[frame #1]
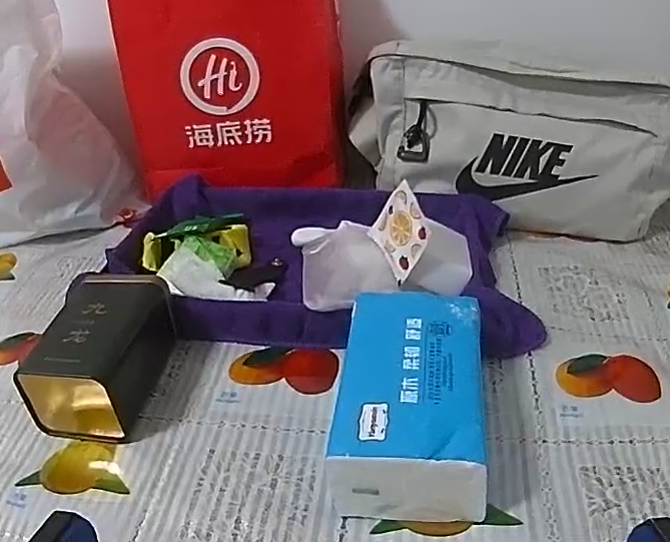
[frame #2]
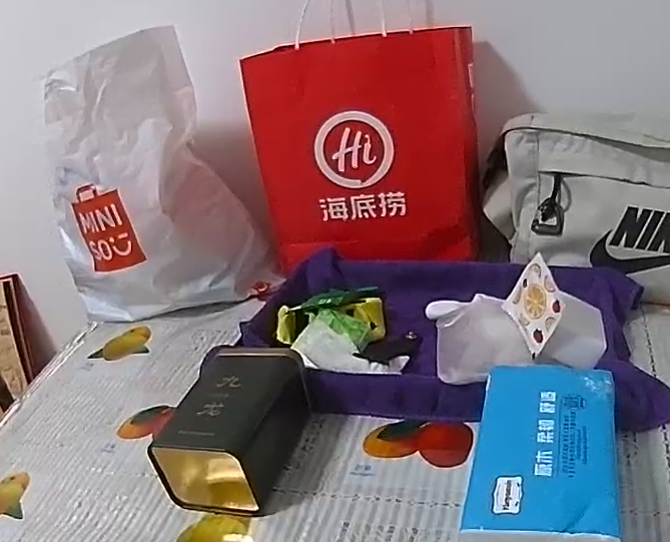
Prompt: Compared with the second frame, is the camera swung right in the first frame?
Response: yes

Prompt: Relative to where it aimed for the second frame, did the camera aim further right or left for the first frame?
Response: right

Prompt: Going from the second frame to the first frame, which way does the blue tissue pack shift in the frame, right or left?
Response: left

